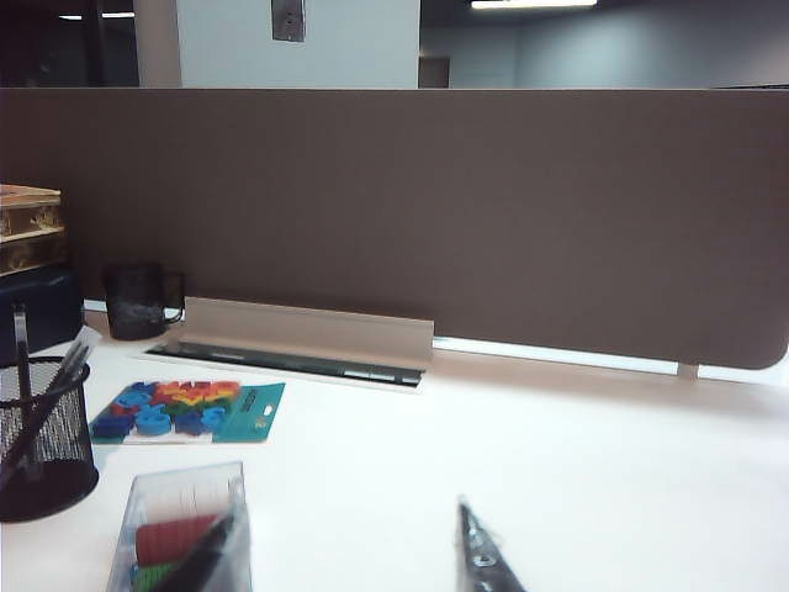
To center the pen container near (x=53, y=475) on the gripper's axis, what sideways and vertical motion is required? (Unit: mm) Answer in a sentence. The sideways and vertical offset from the gripper's axis to the pen container near (x=53, y=475) is 256 mm left and 253 mm down.
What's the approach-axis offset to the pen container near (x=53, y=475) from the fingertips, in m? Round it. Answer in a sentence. Only counting the approach direction, the pen container near (x=53, y=475) is forward of the fingertip plane by 0.22 m.
